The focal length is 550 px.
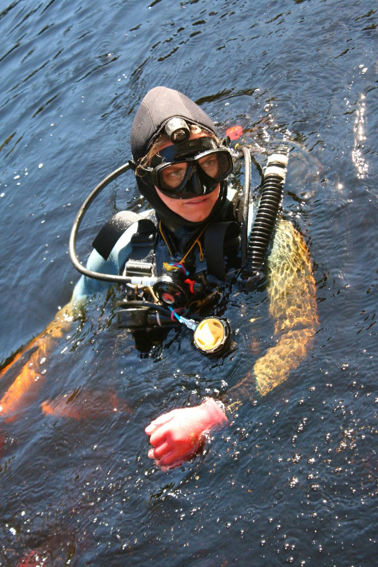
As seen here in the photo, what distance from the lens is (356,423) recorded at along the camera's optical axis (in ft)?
8.89

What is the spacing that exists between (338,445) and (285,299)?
888 mm

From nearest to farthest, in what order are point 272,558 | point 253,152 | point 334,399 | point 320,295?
point 272,558 → point 334,399 → point 320,295 → point 253,152

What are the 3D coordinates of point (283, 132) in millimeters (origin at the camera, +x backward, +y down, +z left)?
(-4867, -1326, -826)

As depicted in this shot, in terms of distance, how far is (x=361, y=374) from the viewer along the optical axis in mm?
2881

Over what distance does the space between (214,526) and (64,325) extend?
2.08m

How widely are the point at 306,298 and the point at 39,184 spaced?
12.5 feet

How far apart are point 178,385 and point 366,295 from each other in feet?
4.02

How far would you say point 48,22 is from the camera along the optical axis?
9000 millimetres

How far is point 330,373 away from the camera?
2963 mm

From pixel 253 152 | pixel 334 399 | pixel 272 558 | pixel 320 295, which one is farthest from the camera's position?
pixel 253 152

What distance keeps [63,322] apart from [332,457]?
237 centimetres

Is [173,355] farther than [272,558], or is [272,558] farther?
[173,355]

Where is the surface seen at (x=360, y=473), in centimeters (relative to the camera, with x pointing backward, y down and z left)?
(-253, 87, -78)

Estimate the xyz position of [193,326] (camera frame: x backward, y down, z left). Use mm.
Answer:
(-3219, 251, -24)

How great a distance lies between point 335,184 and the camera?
407cm

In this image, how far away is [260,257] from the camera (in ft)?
10.4

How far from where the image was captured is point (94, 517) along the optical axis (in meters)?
2.86

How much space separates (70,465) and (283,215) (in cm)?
220

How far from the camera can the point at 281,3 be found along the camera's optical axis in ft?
20.9

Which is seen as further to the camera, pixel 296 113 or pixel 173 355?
pixel 296 113

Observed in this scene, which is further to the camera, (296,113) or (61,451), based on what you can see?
(296,113)

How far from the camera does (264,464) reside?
275 centimetres
